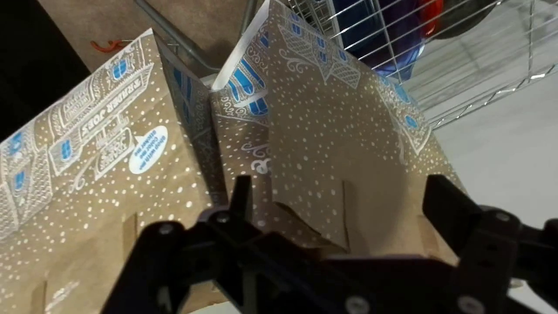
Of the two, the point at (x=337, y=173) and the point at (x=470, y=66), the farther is the point at (x=470, y=66).
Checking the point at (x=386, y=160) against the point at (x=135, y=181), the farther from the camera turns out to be the point at (x=386, y=160).
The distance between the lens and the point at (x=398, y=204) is 33.3 cm.
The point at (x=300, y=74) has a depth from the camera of 34.4 cm.
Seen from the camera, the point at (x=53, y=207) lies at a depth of 35.3 cm.
